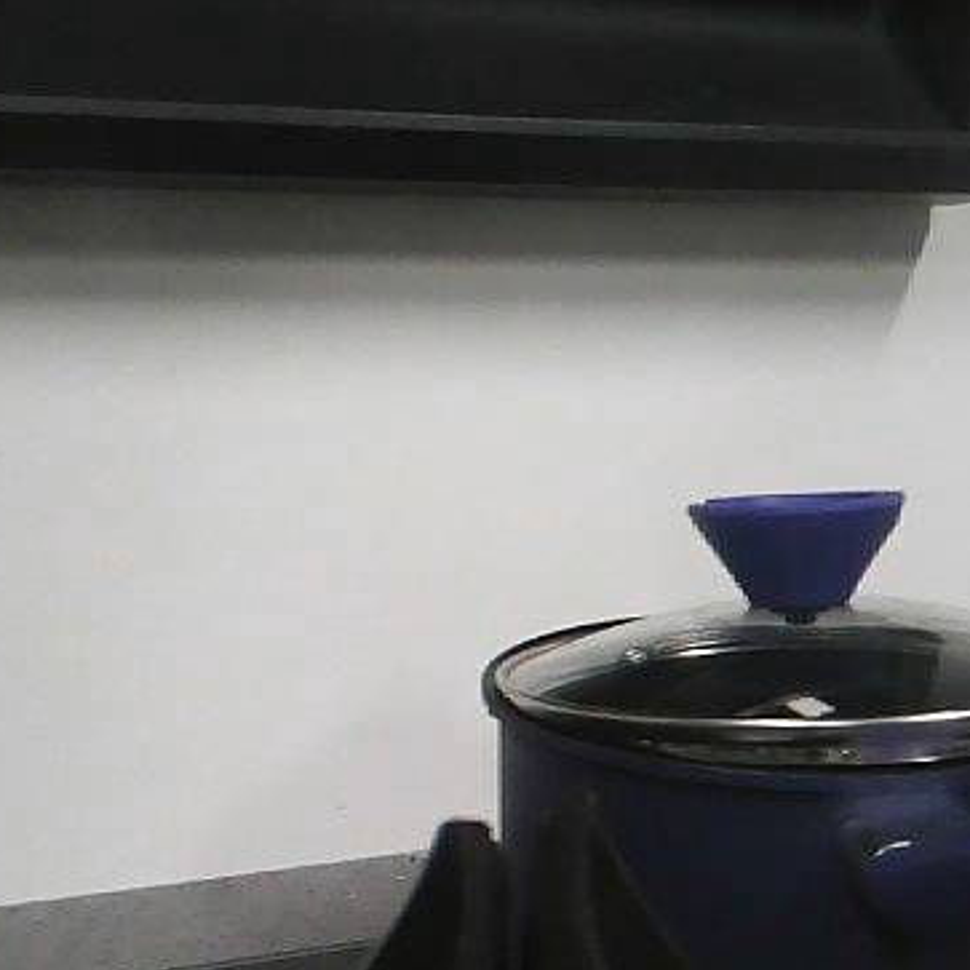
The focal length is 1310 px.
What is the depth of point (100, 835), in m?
0.59
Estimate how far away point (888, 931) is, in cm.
30.6
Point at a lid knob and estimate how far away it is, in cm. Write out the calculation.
Pixel: (800, 551)
Opposite edges: (796, 496), (800, 611)
Size in the image = sqrt((800 - 796)**2 + (611 - 496)**2) = 115 px
Real size ~ 3.4 cm
Depth = focal length * real size / size in the image = 1310 * 3.4 / 115 = 38.7 cm
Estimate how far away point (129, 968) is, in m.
0.50
